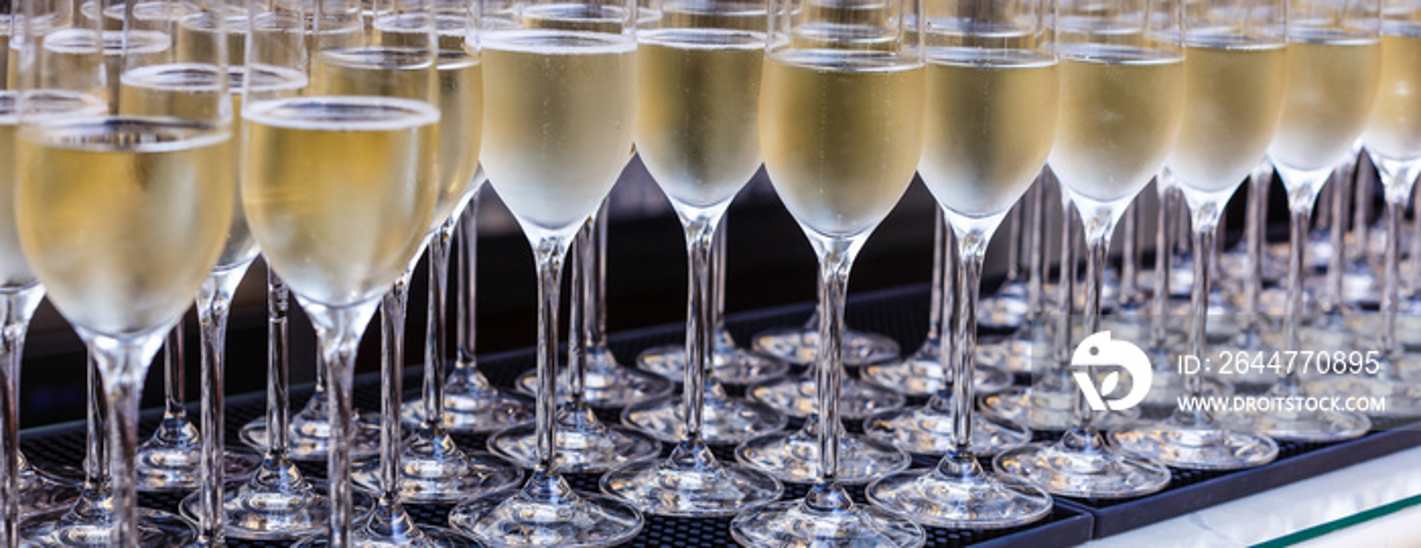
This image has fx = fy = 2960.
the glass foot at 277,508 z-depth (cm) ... 105.1
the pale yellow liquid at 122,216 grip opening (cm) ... 6.3
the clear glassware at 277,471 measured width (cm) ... 6.6
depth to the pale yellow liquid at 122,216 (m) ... 0.863
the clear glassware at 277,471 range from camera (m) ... 1.074
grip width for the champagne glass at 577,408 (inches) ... 2.9
